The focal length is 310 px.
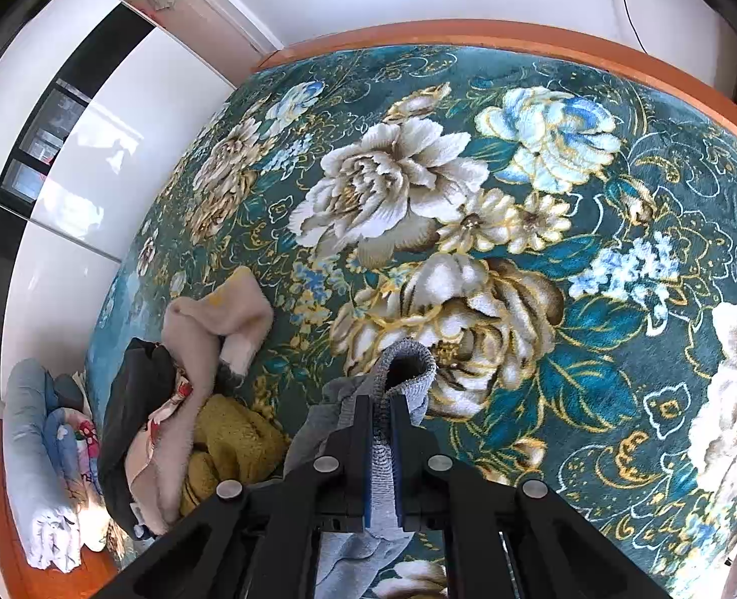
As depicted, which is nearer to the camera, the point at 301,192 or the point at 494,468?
the point at 494,468

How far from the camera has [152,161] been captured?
3.282ft

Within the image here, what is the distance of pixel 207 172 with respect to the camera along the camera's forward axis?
0.74m

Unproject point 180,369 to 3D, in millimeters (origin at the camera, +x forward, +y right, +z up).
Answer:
(410, -294, -103)

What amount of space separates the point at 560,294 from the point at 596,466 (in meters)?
0.16

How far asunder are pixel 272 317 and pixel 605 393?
0.40 metres

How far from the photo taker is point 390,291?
0.34 meters

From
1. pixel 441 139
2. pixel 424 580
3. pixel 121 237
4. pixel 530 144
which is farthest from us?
pixel 121 237

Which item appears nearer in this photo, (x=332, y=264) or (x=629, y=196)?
(x=629, y=196)

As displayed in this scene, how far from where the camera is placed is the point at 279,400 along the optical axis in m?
0.37

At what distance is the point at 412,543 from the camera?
0.24 metres

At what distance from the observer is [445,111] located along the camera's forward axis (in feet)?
1.28

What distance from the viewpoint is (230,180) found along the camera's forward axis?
0.63m

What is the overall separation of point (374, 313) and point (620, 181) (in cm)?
32.6

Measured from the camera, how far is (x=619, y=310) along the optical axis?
0.706 feet

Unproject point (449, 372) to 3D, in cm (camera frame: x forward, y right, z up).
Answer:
(27.9, 7.7, -6.8)

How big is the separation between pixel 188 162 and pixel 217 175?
0.35 metres

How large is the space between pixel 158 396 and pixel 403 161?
48.2 centimetres

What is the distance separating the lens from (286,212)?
1.564ft

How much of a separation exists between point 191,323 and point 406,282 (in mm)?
320

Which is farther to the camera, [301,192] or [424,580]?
[301,192]

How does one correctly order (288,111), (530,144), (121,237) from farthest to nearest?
(121,237), (288,111), (530,144)

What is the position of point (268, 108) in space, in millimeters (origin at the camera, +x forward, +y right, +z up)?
(698, -274, 526)
